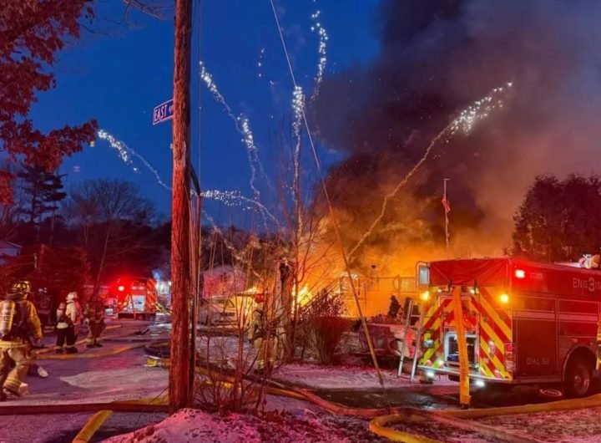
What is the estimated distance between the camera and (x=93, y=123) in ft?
37.0

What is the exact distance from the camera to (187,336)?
5.56 metres

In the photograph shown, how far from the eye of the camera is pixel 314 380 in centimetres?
1029

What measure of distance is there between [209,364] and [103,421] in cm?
139

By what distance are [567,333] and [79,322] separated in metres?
11.3

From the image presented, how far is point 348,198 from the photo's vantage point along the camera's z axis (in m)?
33.0

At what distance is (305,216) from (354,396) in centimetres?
813

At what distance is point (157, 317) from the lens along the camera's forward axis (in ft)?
110

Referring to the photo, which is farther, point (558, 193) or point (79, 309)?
point (558, 193)

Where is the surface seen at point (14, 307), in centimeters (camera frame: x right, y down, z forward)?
(-414, 124, 823)

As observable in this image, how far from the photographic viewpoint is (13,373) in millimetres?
8062

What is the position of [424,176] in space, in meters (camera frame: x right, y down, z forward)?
(7.70, -2.77, 35.28)

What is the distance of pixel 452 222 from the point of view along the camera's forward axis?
119 ft

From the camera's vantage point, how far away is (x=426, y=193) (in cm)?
3531

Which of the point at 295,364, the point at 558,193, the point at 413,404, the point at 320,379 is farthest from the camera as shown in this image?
the point at 558,193

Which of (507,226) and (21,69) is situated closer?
(21,69)

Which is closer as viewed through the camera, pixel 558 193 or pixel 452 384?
pixel 452 384

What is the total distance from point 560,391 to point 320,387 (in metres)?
4.01

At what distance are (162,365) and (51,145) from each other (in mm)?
4820

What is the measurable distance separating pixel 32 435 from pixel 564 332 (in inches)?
325

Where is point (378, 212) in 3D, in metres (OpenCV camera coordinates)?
(4.60, -0.52, 33.50)

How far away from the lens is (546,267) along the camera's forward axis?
9477 mm

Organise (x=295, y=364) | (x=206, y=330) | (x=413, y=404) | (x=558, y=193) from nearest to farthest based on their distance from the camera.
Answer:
(x=206, y=330) → (x=413, y=404) → (x=295, y=364) → (x=558, y=193)
